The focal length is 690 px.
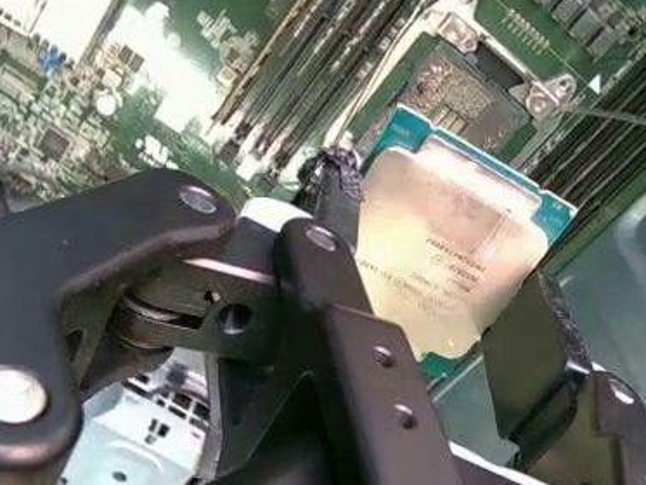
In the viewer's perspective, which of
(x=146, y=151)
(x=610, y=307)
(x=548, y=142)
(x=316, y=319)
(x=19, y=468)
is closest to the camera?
(x=19, y=468)

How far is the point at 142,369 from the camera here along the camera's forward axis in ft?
0.343

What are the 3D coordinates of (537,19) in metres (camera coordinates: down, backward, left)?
(-0.090, -0.278, -0.087)

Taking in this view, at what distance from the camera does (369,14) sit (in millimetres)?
283

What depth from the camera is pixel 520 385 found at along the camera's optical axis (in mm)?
136

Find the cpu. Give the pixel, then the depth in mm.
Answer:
(463, 239), 147 mm

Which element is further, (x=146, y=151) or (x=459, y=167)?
(x=146, y=151)

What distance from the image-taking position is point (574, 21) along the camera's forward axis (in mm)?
276

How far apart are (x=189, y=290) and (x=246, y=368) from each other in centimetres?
1.7

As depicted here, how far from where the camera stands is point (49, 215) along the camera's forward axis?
93 millimetres

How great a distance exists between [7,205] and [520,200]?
0.273 meters

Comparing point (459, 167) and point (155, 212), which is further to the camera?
point (459, 167)

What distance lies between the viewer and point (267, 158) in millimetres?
308

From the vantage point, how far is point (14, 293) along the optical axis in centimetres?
7.9

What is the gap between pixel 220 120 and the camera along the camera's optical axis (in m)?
0.305

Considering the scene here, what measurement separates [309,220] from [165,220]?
27 mm

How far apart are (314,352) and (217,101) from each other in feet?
0.762

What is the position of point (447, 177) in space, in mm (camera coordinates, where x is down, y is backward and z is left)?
(-13, -142, -26)
